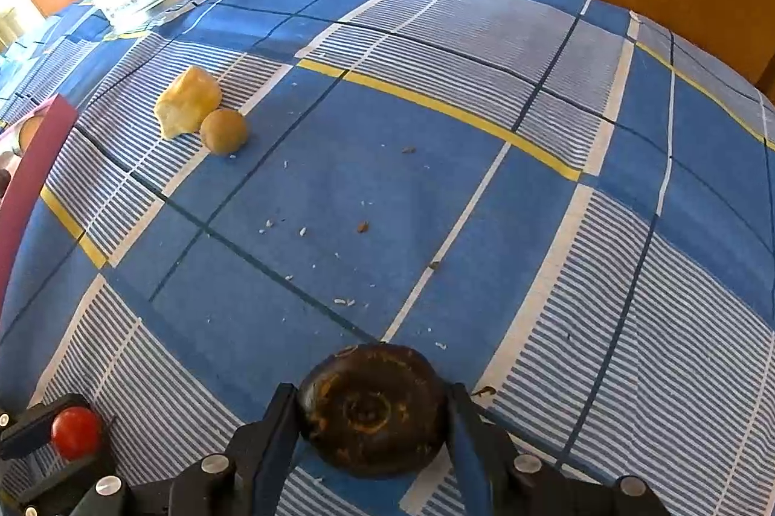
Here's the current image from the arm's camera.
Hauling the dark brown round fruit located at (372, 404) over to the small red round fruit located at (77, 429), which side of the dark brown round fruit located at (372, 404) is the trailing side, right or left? Right
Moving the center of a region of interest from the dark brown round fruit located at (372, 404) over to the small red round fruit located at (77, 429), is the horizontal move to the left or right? Left
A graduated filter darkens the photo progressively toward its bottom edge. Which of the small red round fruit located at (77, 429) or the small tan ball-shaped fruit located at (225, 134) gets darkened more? The small red round fruit
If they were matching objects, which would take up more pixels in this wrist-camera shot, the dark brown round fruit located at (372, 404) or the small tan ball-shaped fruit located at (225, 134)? The dark brown round fruit
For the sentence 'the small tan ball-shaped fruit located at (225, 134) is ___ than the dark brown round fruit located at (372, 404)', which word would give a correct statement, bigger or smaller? Smaller
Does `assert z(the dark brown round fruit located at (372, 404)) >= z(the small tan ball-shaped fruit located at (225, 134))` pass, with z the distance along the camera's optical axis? No
